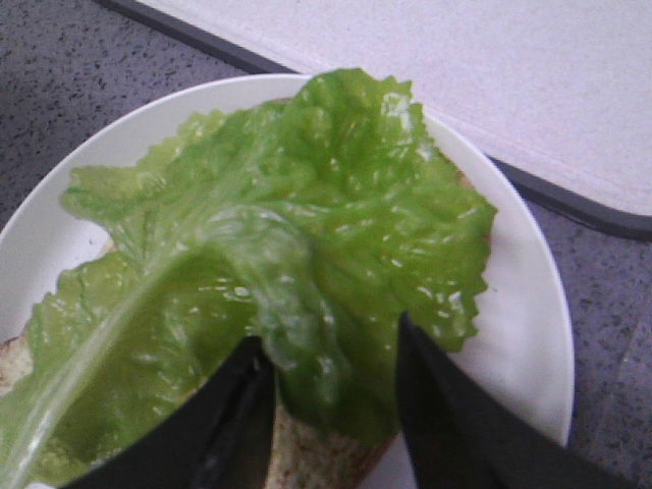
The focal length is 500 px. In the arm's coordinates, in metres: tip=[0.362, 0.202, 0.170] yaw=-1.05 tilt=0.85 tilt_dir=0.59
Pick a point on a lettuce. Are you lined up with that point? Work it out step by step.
Lettuce: pixel (307, 218)
Going straight down, the gripper lands at: (335, 370)
Error right in the image ≈ -0.006 m
Error up in the image ≈ 0.036 m
Image right, in the arm's axes = (cos(yaw), sin(yaw)) = (cos(-1.05), sin(-1.05)) = (0.498, -0.867)
Image up, in the arm's axes = (-sin(yaw), cos(yaw)) = (0.867, 0.498)
Move = error right * image right + error up * image up = -0.006 * (0.498, -0.867) + 0.036 * (0.867, 0.498) = (0.028, 0.023) m
New position = tip + move = (0.362, 0.202) + (0.028, 0.023) = (0.390, 0.225) m
Distance to move = sqrt(0.028^2 + 0.023^2) = 0.036 m
Lined up (within 0.02 m)? 0.036 >= 0.02, so no
